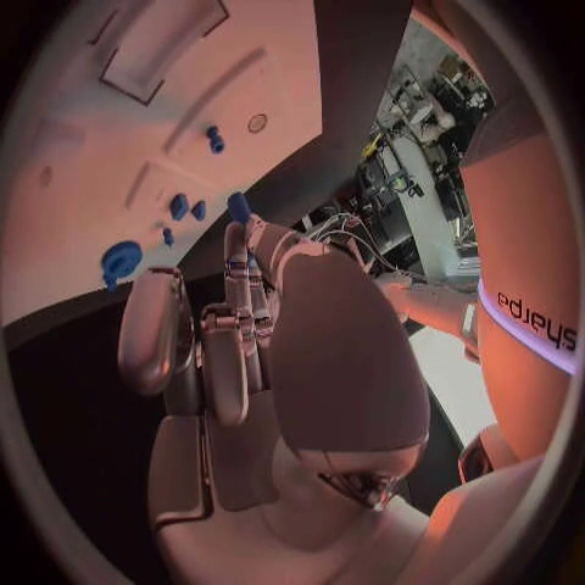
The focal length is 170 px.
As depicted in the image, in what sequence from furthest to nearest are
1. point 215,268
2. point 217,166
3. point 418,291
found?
point 215,268
point 418,291
point 217,166

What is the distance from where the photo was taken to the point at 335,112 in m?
0.18

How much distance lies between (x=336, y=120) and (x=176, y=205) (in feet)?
0.85

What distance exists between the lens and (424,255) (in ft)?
6.95

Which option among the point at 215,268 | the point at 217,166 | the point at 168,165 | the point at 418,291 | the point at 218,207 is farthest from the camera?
the point at 215,268

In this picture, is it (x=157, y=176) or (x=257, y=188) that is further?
(x=257, y=188)

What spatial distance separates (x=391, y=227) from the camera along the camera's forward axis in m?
1.16

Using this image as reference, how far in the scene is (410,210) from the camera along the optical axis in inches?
79.08

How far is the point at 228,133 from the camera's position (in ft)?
0.43

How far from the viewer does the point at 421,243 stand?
2090mm

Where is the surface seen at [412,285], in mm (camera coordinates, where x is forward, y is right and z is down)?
(373, 342, -13)

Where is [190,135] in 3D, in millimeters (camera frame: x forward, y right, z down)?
(108, -89, -115)

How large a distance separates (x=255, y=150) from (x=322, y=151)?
0.16m

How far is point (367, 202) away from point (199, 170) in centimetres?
56.7

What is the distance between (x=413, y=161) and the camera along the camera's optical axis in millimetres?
1669

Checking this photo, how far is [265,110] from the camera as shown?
13.0cm

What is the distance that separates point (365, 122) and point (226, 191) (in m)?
0.28

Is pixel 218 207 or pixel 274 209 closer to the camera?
pixel 218 207

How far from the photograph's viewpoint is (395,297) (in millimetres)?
391

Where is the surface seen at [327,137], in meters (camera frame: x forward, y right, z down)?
(0.236, 0.070, -0.220)

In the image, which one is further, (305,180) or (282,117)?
(305,180)

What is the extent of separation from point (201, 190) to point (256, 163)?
8.4 cm

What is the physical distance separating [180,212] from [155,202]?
3.5 centimetres
